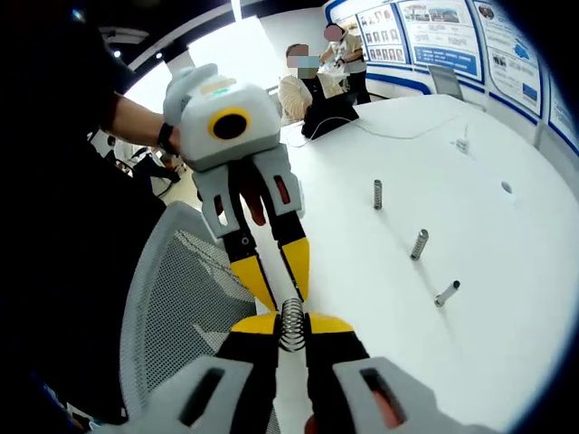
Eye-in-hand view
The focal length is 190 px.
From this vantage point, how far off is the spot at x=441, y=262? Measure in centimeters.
21.0 centimeters

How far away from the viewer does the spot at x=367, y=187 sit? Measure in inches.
13.9 inches

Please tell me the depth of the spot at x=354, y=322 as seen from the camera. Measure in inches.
8.2 inches

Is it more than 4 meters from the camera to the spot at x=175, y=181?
no

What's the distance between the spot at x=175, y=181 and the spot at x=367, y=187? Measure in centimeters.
349.0 centimeters

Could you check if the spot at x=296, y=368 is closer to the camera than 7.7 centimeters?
no

